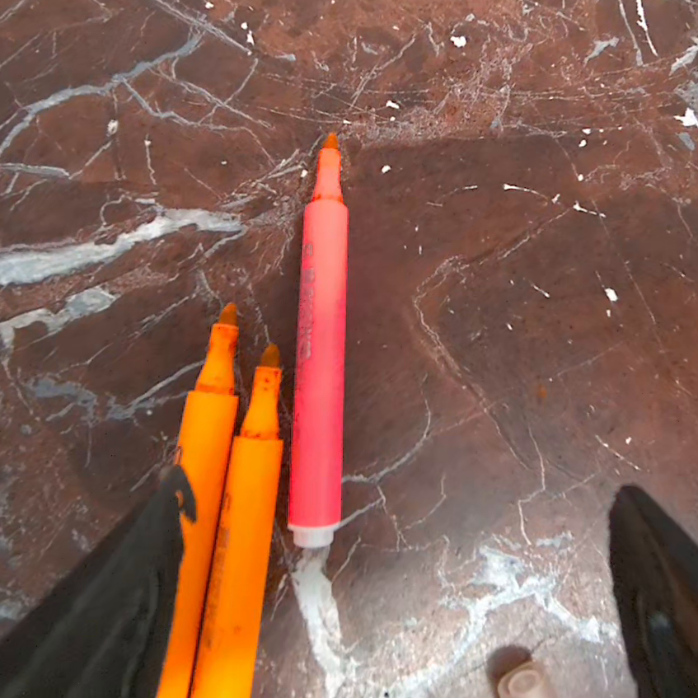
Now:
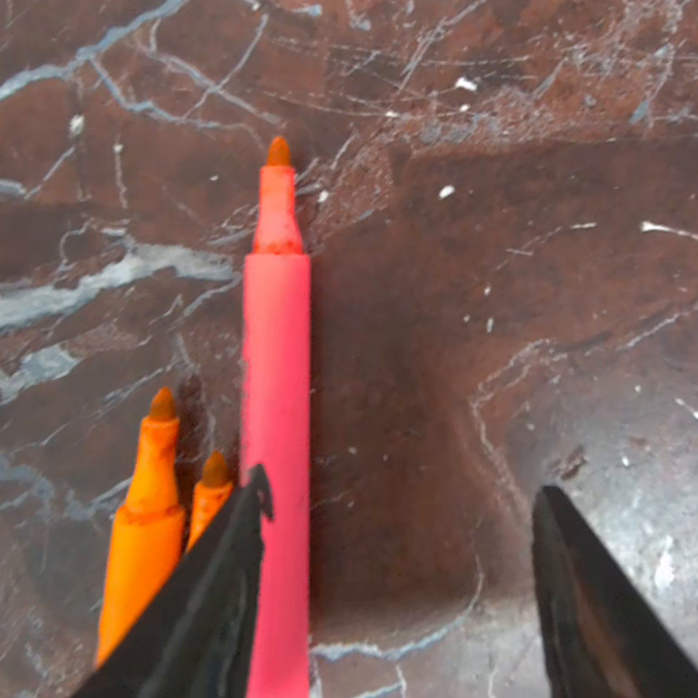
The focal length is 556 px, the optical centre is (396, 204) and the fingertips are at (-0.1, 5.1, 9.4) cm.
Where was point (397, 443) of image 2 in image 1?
[366, 331]
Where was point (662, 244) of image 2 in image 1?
[515, 196]
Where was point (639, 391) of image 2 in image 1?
[513, 283]
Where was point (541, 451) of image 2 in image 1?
[459, 326]
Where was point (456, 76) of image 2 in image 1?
[386, 100]
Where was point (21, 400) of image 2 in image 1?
[66, 331]
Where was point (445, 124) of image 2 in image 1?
[381, 128]
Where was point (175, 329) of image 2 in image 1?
[198, 267]
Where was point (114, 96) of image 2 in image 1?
[144, 108]
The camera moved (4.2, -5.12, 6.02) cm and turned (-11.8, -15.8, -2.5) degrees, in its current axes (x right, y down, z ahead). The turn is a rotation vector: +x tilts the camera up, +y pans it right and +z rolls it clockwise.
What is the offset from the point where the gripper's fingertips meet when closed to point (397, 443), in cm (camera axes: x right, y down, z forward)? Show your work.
Match in image 1: (366, 331)
Lens distortion: small
Without the rotation = (366, 331) rotated by (11.8, 15.8, 2.5) degrees = (518, 217)
Shift in y = 217 − 443 = -226 px
Pixels from centre = 217 − 204 = 13 px
Depth = (focal length × move down − pixels from centre × move ahead) / shift = (556 × (-5.12) − 13 × 6.02) / (-226) = (-2846.72 − 78.26) / (-226) = -2924.98 / (-226) = 12.9 cm
Right of the camera ≈ 0.0 cm
Down from the camera ≈ 5.2 cm
From the fingertips = (right, down, depth) − fingertips = (0.0, 5.2, 12.9) − (-0.1, 5.1, 9.4) = (0.1, 0.1, 3.5) cm
Between the fingers? no
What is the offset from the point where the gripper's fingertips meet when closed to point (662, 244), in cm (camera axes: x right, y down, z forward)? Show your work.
Match in image 1: (515, 196)
Lens distortion: small
Without the rotation = (515, 196) rotated by (11.8, 15.8, 2.5) degrees = (699, 81)
Shift in y = 81 − 244 = -163 px
Pixels from centre = 81 − 204 = -123 px
Depth = (focal length × move down − pixels from centre × move ahead) / shift = (556 × (-5.12) − (-123) × 6.02) / (-163) = (-2846.72 − (-740.46)) / (-163) = -2106.26 / (-163) = 12.9 cm
Right of the camera = (x − centre x) × depth / focal length = (662 − 396) × 12.9 / 556 = 6.2 cm
Down from the camera = (y − centre y) × depth / focal length = (244 − 204) × 12.9 / 556 = 0.9 cm
From the fingertips = (right, down, depth) − fingertips = (6.2, 0.9, 12.9) − (-0.1, 5.1, 9.4) = (6.3, -4.2, 3.5) cm
Between the fingers? no
